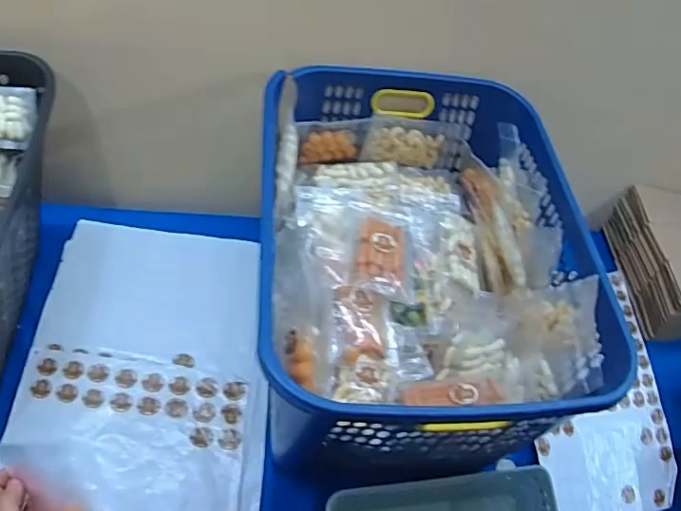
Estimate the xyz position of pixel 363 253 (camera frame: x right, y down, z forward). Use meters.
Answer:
(0.030, -0.002, 0.738)

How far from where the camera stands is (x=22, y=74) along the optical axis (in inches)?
26.91

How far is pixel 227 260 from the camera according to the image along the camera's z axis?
975 mm

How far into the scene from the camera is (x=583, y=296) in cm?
71.0

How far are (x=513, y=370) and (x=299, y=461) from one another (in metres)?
0.292

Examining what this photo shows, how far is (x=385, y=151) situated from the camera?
931mm

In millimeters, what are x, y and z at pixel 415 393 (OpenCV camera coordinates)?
(97, 163, 681)

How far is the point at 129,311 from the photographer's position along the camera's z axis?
2.825 ft

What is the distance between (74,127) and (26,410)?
0.462m

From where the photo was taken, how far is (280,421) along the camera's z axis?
0.646 m

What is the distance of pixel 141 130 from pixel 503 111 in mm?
606

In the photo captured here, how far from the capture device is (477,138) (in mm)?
972

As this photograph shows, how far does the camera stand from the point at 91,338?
2.678 feet

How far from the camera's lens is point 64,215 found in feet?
3.105

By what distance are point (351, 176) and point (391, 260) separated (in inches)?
8.33

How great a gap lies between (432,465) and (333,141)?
0.518 m

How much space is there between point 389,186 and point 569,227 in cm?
28.5

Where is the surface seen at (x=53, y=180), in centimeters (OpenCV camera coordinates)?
(-49.2, -12.3, 91.2)
